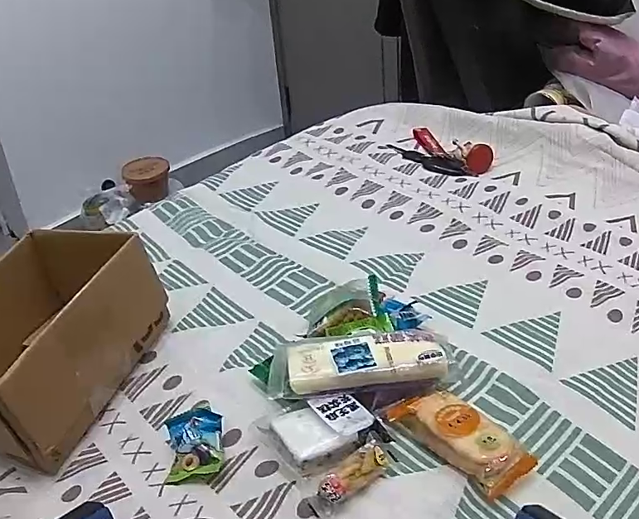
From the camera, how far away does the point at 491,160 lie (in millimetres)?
779

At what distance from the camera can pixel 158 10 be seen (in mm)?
1609

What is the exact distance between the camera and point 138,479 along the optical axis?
0.411 m

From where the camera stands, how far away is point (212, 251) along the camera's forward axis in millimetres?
677

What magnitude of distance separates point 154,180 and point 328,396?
1306 millimetres

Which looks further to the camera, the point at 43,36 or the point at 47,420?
the point at 43,36

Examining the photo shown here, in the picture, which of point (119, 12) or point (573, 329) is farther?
point (119, 12)

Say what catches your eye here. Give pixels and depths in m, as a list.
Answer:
- patterned bedspread (584, 278): 0.557 m
- orange cracker pack (468, 444): 0.379 m
- long white packet (365, 365): 0.423 m

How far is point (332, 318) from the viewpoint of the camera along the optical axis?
50.0cm

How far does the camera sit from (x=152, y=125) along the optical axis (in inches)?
68.21

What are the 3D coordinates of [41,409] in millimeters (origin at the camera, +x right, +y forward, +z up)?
(-203, 409, -104)

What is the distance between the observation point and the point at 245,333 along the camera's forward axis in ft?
1.801

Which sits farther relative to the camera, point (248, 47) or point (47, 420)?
point (248, 47)

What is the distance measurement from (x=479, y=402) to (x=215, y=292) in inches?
11.43

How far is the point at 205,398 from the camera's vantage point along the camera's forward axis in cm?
47.5

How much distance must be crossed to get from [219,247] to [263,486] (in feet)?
1.137

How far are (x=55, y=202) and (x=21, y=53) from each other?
1.421 ft

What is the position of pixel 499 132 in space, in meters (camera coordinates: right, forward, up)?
(0.247, 0.825, 0.182)
